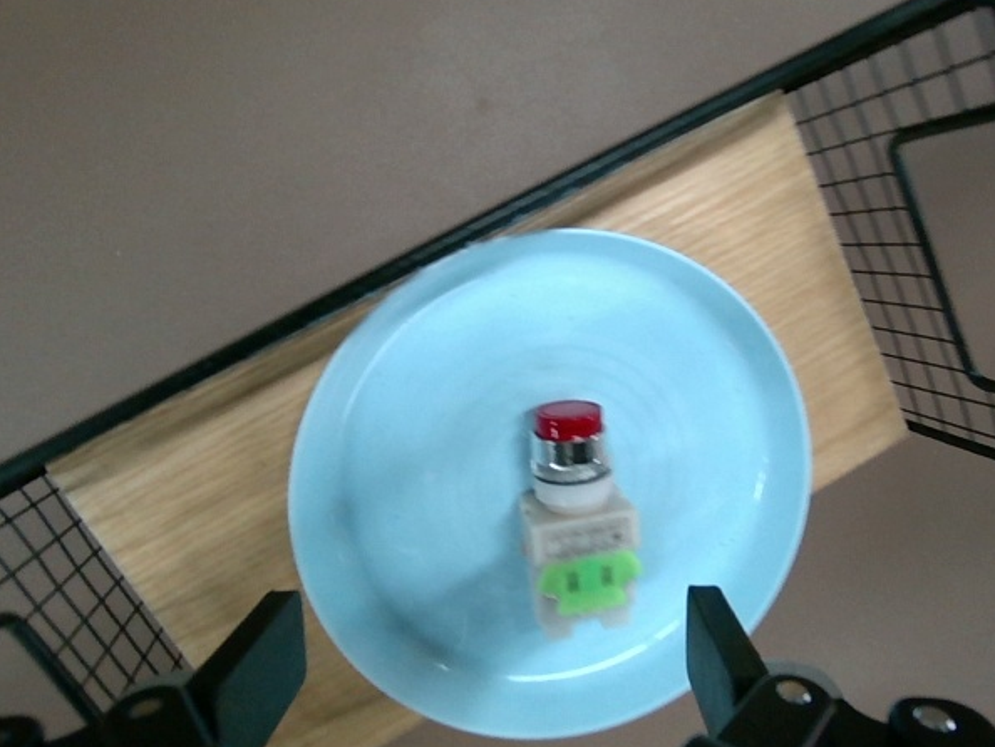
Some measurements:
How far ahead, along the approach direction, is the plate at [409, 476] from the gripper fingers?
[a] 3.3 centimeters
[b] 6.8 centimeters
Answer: [b] 6.8 centimeters
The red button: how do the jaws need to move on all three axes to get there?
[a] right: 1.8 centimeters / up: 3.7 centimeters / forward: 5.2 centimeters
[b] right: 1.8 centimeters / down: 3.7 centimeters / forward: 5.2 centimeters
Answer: [a] right: 1.8 centimeters / up: 3.7 centimeters / forward: 5.2 centimeters
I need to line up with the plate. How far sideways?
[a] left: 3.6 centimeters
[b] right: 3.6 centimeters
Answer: [a] left: 3.6 centimeters
